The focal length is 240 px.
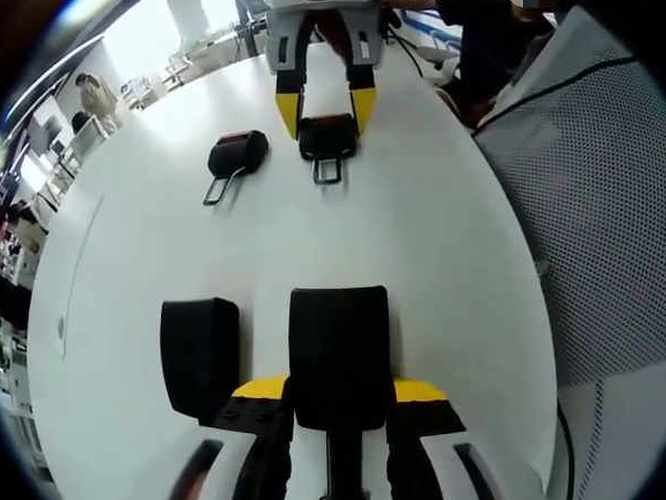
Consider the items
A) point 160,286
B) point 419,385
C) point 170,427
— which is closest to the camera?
point 419,385

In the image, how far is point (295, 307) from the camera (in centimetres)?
10.8

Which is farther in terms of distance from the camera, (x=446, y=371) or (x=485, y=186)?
(x=485, y=186)

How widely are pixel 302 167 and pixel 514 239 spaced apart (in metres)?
0.187

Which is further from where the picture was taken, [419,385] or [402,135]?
[402,135]

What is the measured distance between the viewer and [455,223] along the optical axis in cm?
15.8

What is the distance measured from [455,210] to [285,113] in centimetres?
16.6

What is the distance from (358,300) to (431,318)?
0.188 ft

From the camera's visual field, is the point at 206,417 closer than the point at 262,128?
Yes

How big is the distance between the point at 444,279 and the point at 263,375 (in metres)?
0.129

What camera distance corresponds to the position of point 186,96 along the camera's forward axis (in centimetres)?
37.0

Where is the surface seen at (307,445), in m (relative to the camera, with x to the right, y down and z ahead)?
(-0.015, 0.113, 0.102)

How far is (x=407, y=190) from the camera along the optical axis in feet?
0.574

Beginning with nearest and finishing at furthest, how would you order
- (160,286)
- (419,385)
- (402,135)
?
(419,385), (160,286), (402,135)

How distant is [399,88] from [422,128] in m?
0.099

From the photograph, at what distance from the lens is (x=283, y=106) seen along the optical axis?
0.590ft

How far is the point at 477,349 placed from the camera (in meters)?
0.118

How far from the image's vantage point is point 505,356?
112 millimetres

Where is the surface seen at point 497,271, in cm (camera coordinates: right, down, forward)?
(11.7, 1.3, 13.9)

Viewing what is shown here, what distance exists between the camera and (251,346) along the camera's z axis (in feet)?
0.435

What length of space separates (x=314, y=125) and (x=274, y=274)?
0.435 ft

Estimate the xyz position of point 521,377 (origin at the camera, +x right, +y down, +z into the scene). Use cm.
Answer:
(12.6, 8.3, 10.3)

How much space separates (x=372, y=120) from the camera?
0.727 feet
